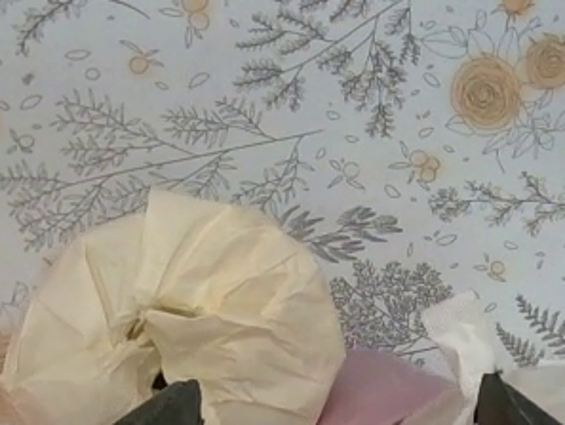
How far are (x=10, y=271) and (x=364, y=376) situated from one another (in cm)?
18.0

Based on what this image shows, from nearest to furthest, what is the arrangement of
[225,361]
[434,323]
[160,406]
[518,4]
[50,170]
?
1. [160,406]
2. [434,323]
3. [225,361]
4. [50,170]
5. [518,4]

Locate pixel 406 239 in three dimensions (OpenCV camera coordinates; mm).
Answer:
(65, 14, 389)

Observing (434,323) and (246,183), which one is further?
(246,183)

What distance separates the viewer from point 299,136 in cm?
38.8

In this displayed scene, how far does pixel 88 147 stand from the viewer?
1.232ft

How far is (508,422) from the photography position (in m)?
0.12

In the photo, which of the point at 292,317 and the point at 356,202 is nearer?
the point at 292,317

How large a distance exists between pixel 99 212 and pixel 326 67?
0.14 meters

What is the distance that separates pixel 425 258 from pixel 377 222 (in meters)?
0.03

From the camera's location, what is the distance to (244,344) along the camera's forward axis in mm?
256

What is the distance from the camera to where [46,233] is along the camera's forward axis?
1.211ft

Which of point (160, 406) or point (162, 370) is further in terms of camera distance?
point (162, 370)

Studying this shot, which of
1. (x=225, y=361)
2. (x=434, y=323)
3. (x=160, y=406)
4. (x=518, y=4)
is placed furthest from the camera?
(x=518, y=4)

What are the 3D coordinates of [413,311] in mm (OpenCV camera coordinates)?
(69, 52, 387)

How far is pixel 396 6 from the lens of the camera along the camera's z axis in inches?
15.74

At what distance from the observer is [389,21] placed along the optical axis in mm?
399

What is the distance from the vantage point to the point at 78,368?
0.805ft

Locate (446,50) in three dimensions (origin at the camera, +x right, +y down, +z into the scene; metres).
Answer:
(0.087, -0.085, 0.401)

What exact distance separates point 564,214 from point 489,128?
0.06 metres

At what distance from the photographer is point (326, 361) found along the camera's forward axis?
263mm

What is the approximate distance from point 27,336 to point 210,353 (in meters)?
0.06

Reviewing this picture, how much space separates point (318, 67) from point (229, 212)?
14.8cm
